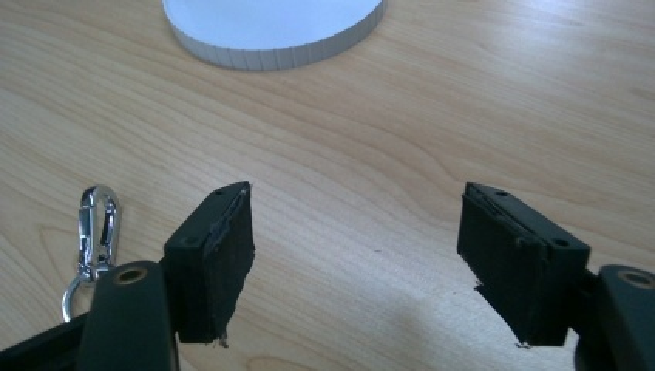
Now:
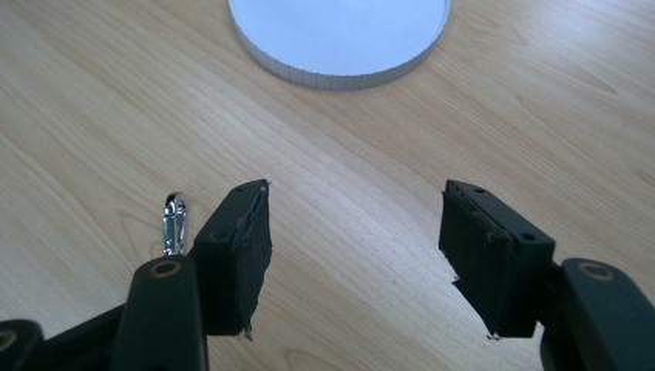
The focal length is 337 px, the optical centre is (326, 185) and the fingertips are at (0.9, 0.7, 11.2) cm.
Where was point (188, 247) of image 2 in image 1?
[121, 250]
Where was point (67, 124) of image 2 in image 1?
out of view
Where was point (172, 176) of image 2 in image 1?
[104, 179]
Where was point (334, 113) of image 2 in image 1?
[283, 89]
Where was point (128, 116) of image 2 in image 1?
[58, 128]
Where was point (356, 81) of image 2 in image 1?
[301, 53]
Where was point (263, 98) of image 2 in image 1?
[205, 88]
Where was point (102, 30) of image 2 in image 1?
[35, 55]
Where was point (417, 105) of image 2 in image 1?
[374, 68]
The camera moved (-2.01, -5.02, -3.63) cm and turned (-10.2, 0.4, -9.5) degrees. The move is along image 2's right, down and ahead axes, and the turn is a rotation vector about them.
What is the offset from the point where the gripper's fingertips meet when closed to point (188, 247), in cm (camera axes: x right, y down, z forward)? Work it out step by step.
In image 1: (121, 250)
Lens distortion: small
With the camera's turn undone = (121, 250) rotated by (10.2, -0.4, 9.5) degrees = (117, 155)
Parallax in y = 155 - 247 = -92 px
Pixels from centre = 155 - 185 = -30 px
Depth = (focal length * move down - pixels from centre * move ahead) / parallax = (337 * (-5.02) - (-30) * (-3.63)) / (-92) = (-1691.74 - 108.9) / (-92) = -1800.64 / (-92) = 19.6 cm
Right of the camera = (x - centre x) * depth / focal length = (188 - 326) * 19.6 / 337 = -8.0 cm
Down from the camera = (y - centre y) * depth / focal length = (247 - 185) * 19.6 / 337 = 3.6 cm
Offset = (right, down, depth) - fingertips = (-8.0, 3.6, 19.6) - (0.9, 0.7, 11.2) = (-8.9, 2.9, 8.4) cm
Would closing now pinch that exact spot? no
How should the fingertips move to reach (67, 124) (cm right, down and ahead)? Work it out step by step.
In image 1: out of view, so can't triangulate
Depth: about 22.5 cm
Right of the camera: about -17.5 cm
Down from the camera: about -4.1 cm
Offset = (right, down, depth) - fingertips = (-17.5, -4.1, 22.5) - (0.9, 0.7, 11.2) = (-18.4, -4.8, 11.3) cm
Would closing now pinch that exact spot? no
